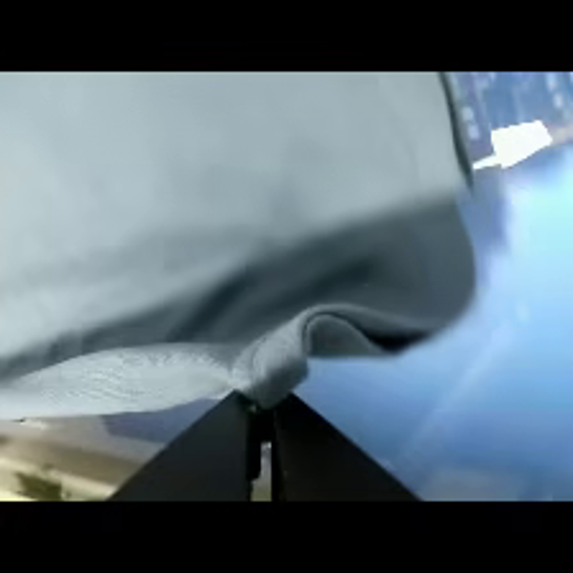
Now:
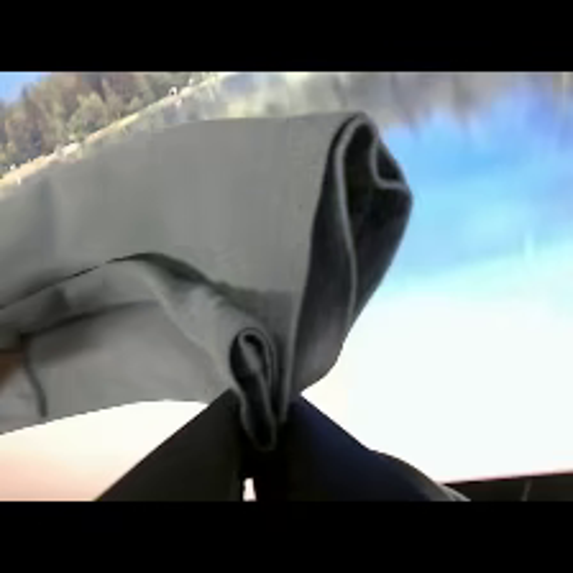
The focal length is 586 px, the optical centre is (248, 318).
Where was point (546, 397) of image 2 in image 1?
out of view
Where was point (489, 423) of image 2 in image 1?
out of view
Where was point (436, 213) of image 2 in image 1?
out of view
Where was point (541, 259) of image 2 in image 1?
out of view
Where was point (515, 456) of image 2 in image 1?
out of view
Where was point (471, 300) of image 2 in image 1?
out of view
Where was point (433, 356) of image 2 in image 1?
[522, 359]
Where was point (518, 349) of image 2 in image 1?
out of view
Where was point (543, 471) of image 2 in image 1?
out of view
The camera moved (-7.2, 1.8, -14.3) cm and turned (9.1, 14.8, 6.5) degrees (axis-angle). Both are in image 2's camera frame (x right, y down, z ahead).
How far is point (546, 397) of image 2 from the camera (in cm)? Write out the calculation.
Match in image 1: out of view, so can't triangulate
Estimated depth ≈ 35.7 cm
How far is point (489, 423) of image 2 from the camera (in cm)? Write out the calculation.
Match in image 1: out of view, so can't triangulate
Estimated depth ≈ 37.4 cm
